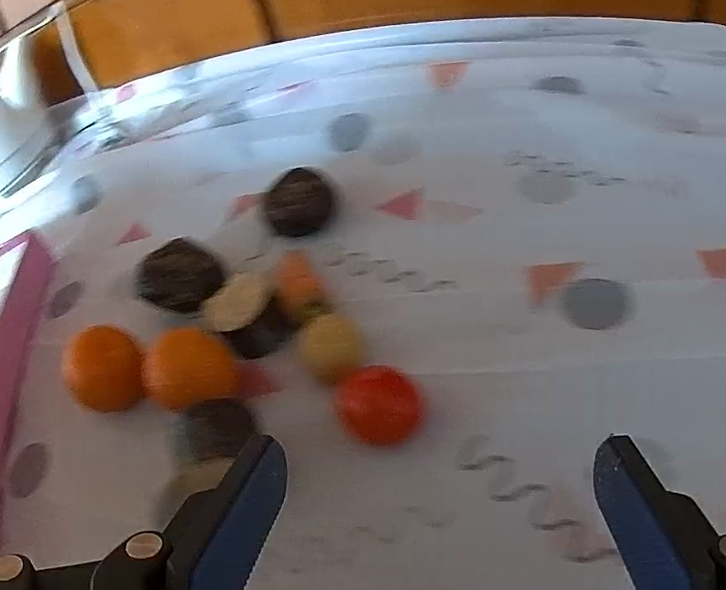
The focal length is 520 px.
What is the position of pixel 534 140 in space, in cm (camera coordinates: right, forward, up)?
(10.1, 28.8, 9.4)

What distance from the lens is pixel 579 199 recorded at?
0.817 ft

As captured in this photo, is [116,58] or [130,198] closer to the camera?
[130,198]

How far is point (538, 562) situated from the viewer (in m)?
0.139

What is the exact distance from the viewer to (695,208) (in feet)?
0.734

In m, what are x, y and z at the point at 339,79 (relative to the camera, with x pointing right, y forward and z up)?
(-0.020, 0.335, 0.149)

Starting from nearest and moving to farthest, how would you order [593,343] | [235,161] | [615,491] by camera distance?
1. [615,491]
2. [593,343]
3. [235,161]

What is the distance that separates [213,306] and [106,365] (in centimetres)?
5.7

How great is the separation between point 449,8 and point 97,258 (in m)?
0.341

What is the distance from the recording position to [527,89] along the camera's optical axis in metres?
0.297

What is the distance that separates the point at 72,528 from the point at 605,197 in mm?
305

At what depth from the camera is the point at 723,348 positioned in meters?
0.168

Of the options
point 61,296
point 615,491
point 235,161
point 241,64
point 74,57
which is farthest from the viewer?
point 241,64

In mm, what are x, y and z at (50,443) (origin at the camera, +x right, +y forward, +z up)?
(-160, 218, -72)

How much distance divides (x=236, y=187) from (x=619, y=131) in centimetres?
24.2

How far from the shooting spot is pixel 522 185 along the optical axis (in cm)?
26.7

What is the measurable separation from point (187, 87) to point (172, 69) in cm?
3.4

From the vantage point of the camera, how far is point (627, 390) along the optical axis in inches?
6.74

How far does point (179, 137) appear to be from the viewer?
359 mm

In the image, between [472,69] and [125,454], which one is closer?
[125,454]

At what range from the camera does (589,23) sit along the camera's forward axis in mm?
352

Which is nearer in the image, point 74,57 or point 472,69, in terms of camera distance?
point 472,69

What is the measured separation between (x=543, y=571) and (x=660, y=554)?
8.2 cm
